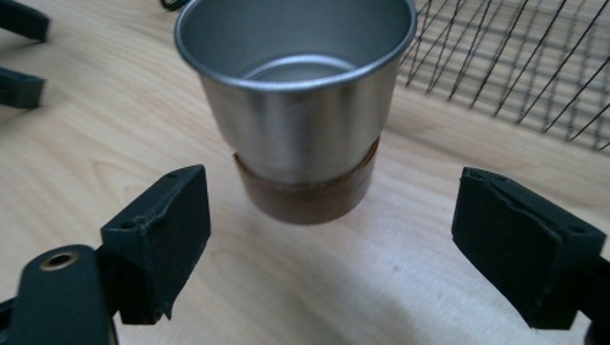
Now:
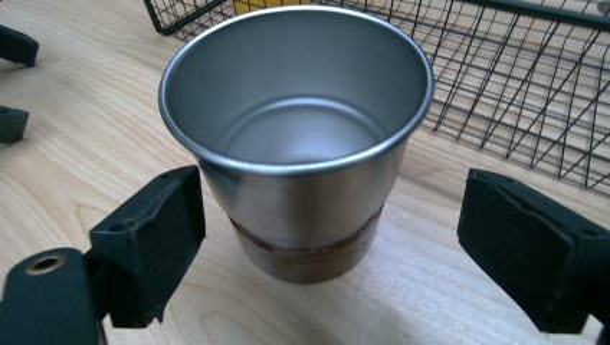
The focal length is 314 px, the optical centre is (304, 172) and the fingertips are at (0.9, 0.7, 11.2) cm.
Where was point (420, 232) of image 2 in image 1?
[413, 180]
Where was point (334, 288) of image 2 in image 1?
[333, 229]
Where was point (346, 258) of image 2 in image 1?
[343, 196]
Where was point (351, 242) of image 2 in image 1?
[347, 179]
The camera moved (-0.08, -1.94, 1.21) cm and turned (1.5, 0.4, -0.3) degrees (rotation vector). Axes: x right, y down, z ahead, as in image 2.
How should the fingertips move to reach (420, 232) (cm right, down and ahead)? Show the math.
In image 1: (413, 180)
Lens distortion: small
Without the rotation = (413, 180) rotated by (-1.5, -0.4, 0.3) degrees = (411, 189)
Shift in y = 189 − 232 = -43 px
Pixels from centre = 189 − 172 = 17 px
Depth = (focal length × move down − pixels from centre × move ahead) / shift = (314 × (-1.94) − 17 × 1.21) / (-43) = (-609.16 − 20.57) / (-43) = -629.73 / (-43) = 14.6 cm
Right of the camera = (x − centre x) × depth / focal length = (420 − 304) × 14.6 / 314 = 5.4 cm
Down from the camera = (y − centre y) × depth / focal length = (232 − 172) × 14.6 / 314 = 2.8 cm
Offset = (right, down, depth) − fingertips = (5.4, 2.8, 14.6) − (0.9, 0.7, 11.2) = (4.5, 2.1, 3.4) cm
Between the fingers? no
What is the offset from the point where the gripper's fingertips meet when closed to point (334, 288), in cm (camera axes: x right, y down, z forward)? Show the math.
In image 1: (333, 229)
Lens distortion: small
Without the rotation = (333, 229) rotated by (-1.5, -0.4, 0.3) degrees = (331, 238)
Shift in y = 238 − 288 = -50 px
Pixels from centre = 238 − 172 = 66 px
Depth = (focal length × move down − pixels from centre × move ahead) / shift = (314 × (-1.94) − 66 × 1.21) / (-50) = (-609.16 − 79.86) / (-50) = -689.02 / (-50) = 13.8 cm
Right of the camera = (x − centre x) × depth / focal length = (334 − 304) × 13.8 / 314 = 1.3 cm
Down from the camera = (y − centre y) × depth / focal length = (288 − 172) × 13.8 / 314 = 5.1 cm
Offset = (right, down, depth) − fingertips = (1.3, 5.1, 13.8) − (0.9, 0.7, 11.2) = (0.4, 4.4, 2.6) cm
Between the fingers? no
